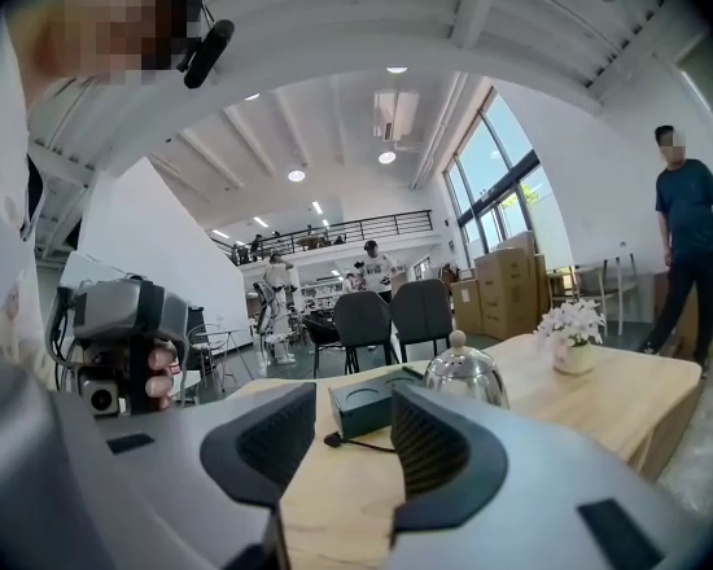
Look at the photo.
the surface at 485,169 further than 700 cm from cam
Return a boolean.
false
The surface at 219,224 vs the kettle @ 464,376: how much deeper into the scene is the first?
I'd say 514 cm.
Where along the depth axis is the surface at 463,213, counting from the camera?
Close to 494 cm.
